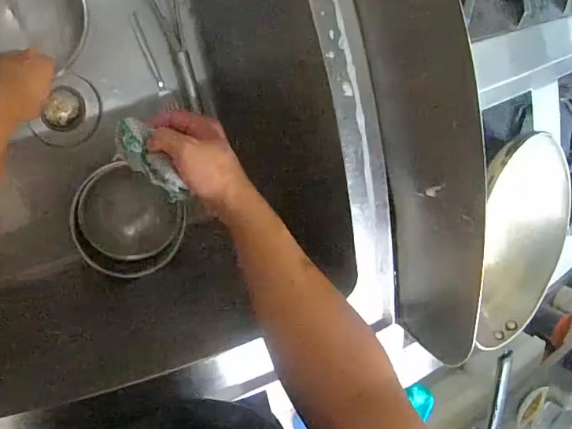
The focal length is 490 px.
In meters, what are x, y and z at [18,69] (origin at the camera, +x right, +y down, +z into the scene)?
(-0.274, -0.154, 0.434)

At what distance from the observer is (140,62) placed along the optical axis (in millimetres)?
714

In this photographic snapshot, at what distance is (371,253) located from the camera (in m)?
0.555

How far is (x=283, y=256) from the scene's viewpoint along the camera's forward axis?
0.451 meters

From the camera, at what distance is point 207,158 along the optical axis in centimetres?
45.8

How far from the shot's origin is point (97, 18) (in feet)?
2.227

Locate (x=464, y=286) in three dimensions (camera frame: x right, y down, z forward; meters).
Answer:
(0.179, 0.070, 0.449)

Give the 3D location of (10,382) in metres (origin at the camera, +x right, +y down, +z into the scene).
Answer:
(-0.317, 0.217, 0.496)

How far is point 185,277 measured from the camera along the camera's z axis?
67.6 centimetres

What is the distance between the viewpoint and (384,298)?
59.0 centimetres

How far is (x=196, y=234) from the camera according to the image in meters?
0.734

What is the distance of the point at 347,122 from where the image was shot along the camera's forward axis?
493 mm
